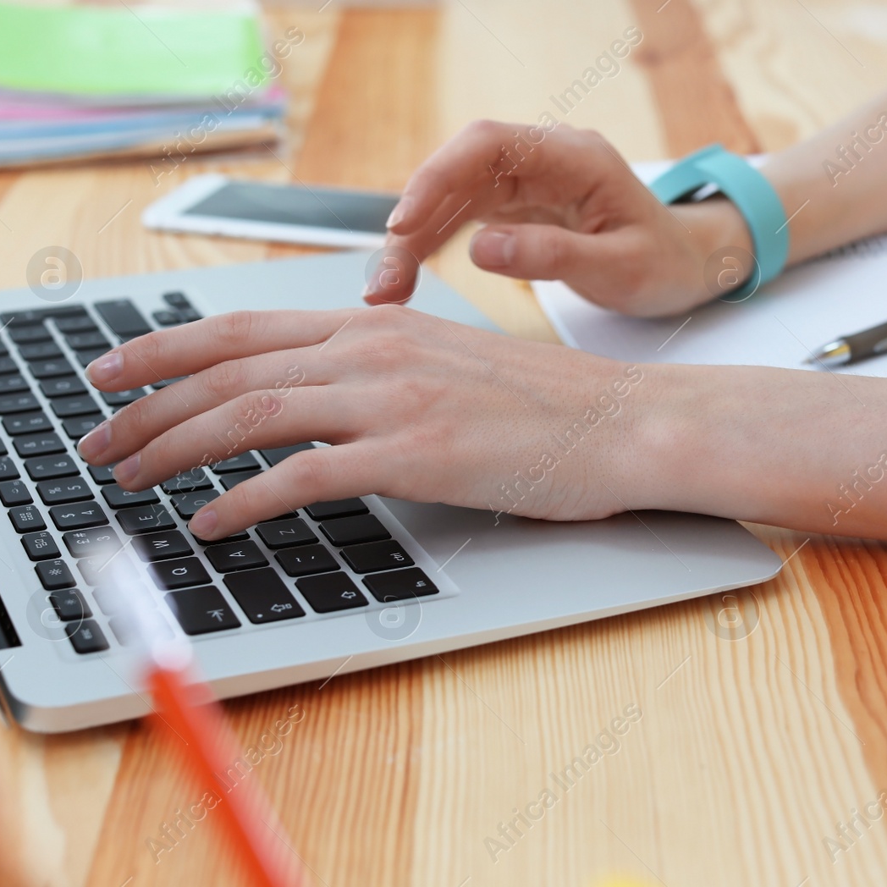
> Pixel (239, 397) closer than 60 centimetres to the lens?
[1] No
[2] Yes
2
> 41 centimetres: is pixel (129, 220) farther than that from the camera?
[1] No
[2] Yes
2
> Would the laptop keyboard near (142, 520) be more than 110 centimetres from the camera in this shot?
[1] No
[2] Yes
1
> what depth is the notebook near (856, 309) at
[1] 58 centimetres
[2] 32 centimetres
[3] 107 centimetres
1
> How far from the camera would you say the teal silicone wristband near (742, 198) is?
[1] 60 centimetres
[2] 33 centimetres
1
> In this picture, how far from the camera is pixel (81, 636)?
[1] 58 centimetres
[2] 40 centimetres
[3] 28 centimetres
2
